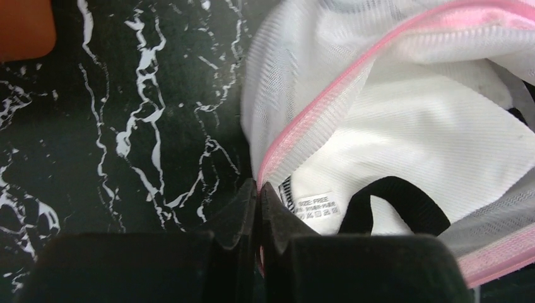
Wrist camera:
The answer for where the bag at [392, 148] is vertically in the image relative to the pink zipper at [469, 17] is down.
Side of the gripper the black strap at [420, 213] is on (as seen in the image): right
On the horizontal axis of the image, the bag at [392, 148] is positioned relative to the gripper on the right.
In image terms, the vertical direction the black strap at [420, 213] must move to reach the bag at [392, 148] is up.
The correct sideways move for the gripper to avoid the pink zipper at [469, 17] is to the left.
